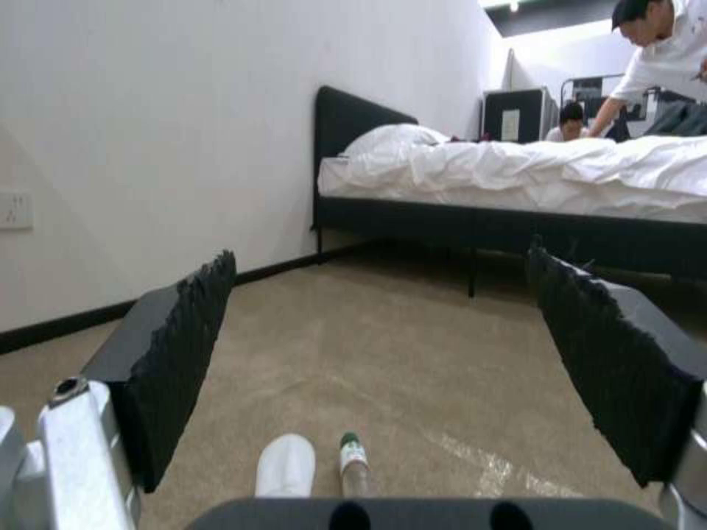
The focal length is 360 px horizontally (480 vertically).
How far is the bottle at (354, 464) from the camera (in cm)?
65.6
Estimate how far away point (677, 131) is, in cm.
148.2
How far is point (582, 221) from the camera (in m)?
1.487
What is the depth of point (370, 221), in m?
2.086
